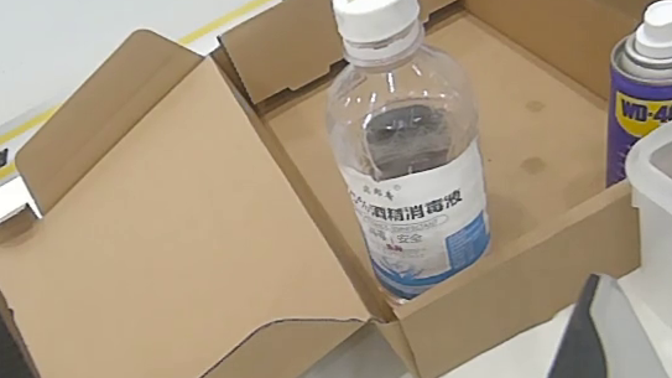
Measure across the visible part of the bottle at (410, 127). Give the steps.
Real size ≈ 6.0 cm
Endpoints: (334, 153), (475, 106)
Apparent size = √((475 − 334)² + (153 − 106)²) = 149 px
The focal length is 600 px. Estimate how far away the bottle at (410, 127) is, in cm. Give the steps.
Depth = focal length × real size ÷ apparent size = 600 × 6.0 ÷ 149 = 24.2 cm
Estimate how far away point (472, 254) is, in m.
0.29
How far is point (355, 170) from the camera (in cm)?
25.7
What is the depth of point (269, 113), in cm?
50.8
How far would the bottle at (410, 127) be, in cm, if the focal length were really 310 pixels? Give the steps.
Depth = focal length × real size ÷ apparent size = 310 × 6.0 ÷ 149 = 12.5 cm
